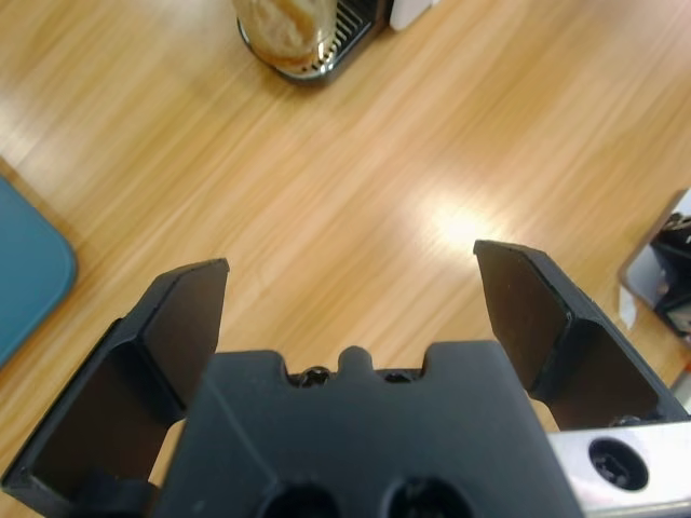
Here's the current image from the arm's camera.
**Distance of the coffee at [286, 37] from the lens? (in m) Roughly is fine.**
It's 0.20 m away.

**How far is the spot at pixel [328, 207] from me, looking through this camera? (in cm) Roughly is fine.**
About 26 cm.

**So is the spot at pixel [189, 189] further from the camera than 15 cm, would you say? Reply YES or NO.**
YES

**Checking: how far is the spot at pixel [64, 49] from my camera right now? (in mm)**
Maybe 246 mm.

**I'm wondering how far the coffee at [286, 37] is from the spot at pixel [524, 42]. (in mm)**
206 mm or so.

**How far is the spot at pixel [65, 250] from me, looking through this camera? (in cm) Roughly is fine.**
24 cm or so.

